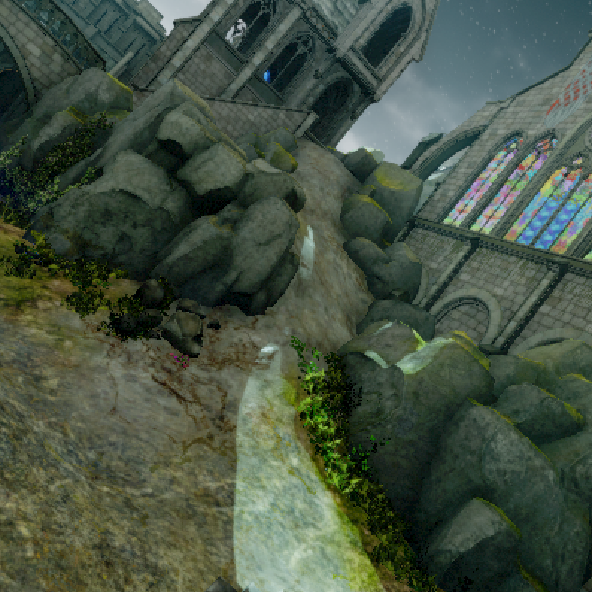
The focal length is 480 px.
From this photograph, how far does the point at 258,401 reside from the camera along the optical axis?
42.6 ft

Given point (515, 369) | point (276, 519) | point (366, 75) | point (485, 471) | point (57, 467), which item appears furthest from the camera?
point (366, 75)

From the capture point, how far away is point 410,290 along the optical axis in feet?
79.0

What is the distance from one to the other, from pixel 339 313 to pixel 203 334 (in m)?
6.47

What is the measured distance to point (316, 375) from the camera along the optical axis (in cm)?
1518

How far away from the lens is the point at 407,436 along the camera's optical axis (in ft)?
45.4

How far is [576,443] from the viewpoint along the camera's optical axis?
12223 mm

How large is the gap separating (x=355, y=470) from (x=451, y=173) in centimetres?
2108

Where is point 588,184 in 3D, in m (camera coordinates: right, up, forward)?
(17.79, 6.90, 28.45)

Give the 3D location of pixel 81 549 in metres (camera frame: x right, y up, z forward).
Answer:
(-2.69, -3.15, 6.27)

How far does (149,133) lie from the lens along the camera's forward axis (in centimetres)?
1857

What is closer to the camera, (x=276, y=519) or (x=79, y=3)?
(x=276, y=519)

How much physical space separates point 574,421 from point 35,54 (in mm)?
26269

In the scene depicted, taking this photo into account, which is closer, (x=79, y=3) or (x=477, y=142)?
(x=477, y=142)

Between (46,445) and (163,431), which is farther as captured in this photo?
(163,431)

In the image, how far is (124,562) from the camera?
21.7 feet

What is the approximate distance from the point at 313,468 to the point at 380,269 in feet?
42.2

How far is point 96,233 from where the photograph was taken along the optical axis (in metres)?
15.8

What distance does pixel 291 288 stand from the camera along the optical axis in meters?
17.2

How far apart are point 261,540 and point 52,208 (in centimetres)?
1200

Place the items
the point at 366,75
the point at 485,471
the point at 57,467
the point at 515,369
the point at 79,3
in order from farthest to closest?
the point at 79,3 → the point at 366,75 → the point at 515,369 → the point at 485,471 → the point at 57,467

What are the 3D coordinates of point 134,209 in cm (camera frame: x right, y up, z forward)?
(-549, 302, 1616)

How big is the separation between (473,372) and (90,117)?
18917 mm
